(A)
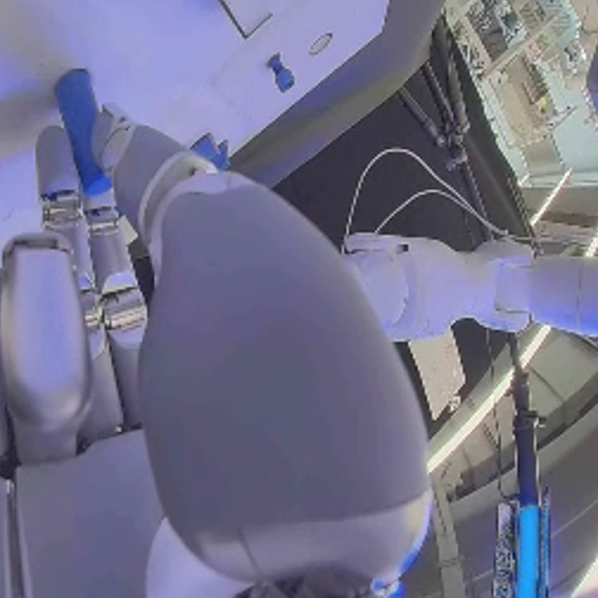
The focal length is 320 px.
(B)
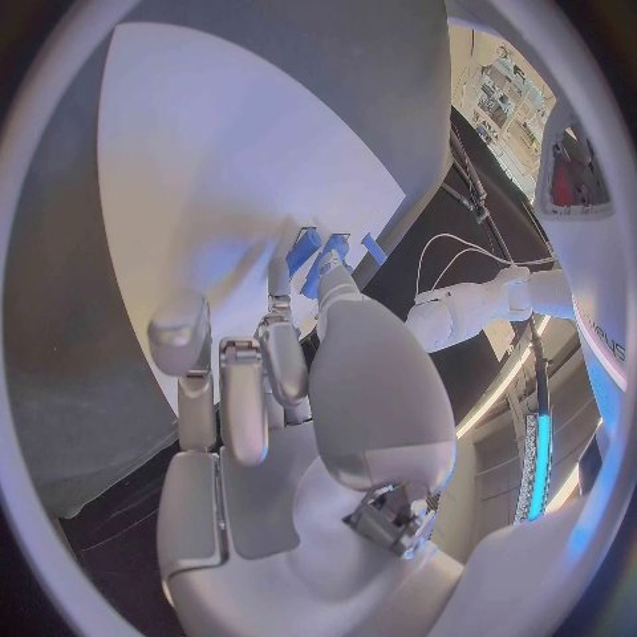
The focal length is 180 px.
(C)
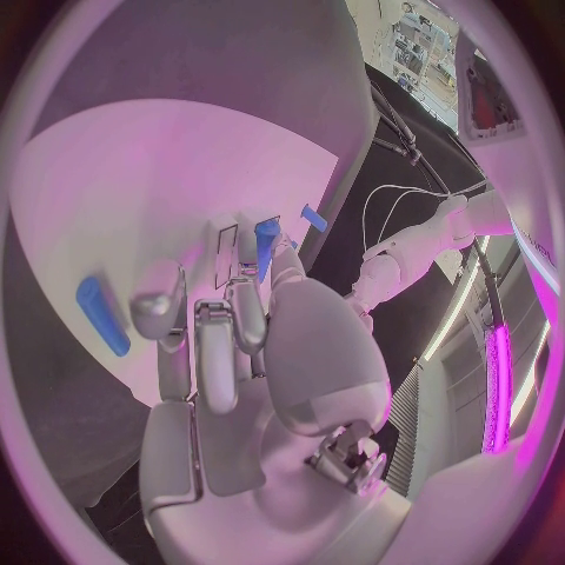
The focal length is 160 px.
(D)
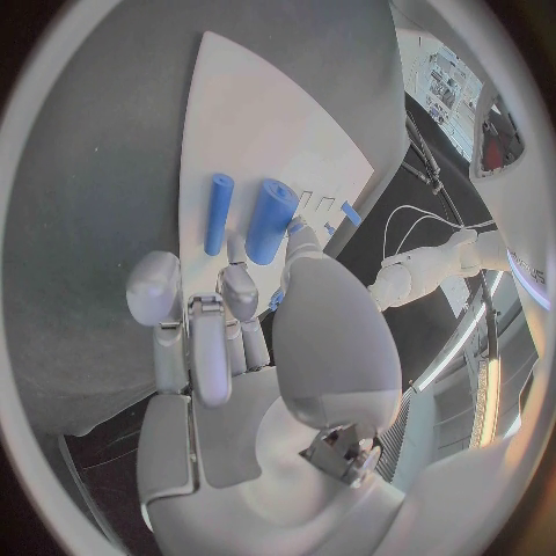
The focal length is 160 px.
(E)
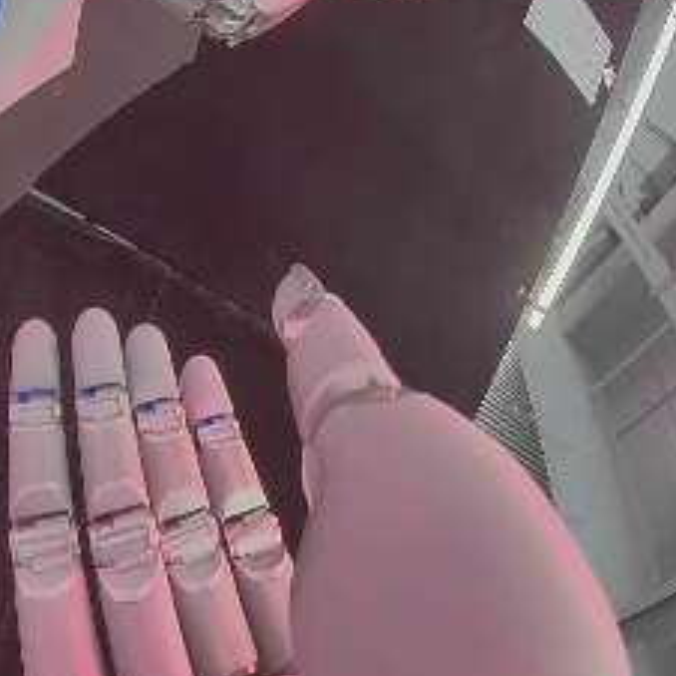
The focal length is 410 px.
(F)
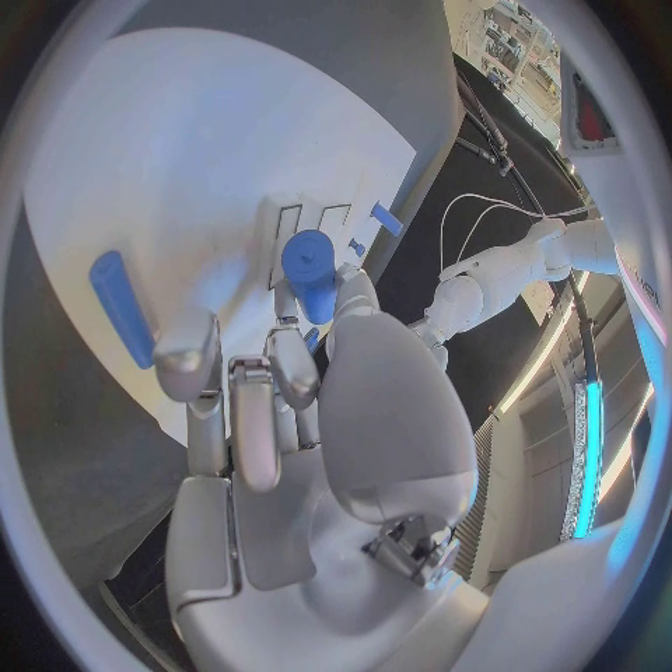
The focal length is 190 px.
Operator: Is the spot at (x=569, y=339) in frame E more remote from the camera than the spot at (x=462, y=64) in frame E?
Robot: Yes
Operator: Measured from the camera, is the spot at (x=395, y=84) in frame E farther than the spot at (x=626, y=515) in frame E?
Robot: No
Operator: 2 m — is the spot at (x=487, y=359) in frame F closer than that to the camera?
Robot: Yes
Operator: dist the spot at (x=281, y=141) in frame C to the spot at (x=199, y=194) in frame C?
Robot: ~0.083 m
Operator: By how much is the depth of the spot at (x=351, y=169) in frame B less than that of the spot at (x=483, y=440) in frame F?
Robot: 1.257 m
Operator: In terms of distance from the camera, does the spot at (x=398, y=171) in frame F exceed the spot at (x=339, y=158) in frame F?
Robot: Yes
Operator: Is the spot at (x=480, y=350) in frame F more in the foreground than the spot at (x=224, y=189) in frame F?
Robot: No
